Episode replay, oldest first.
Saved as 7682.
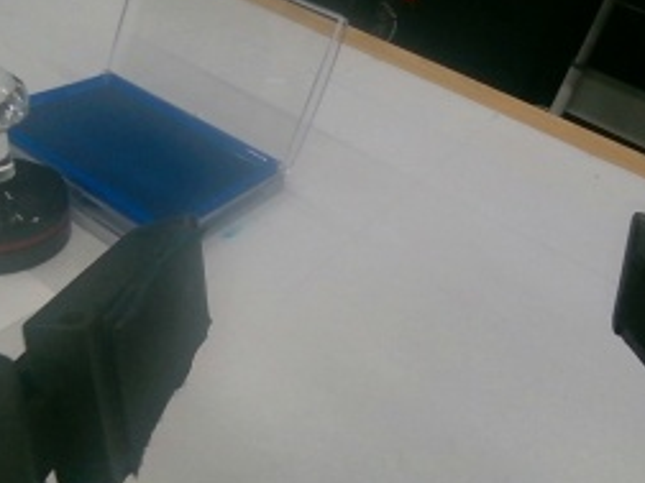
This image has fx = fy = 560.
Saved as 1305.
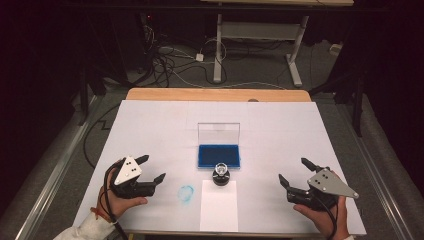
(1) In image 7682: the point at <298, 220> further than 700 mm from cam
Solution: nope
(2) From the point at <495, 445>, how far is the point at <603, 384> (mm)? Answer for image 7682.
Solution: approx. 67 mm
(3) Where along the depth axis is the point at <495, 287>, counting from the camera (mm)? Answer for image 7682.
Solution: approx. 274 mm
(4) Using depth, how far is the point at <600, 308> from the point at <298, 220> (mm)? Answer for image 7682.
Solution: approx. 161 mm
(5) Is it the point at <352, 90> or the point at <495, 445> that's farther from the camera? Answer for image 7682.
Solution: the point at <352, 90>
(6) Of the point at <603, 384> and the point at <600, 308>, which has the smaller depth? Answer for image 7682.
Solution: the point at <603, 384>
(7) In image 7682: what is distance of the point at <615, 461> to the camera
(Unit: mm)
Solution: approx. 207 mm
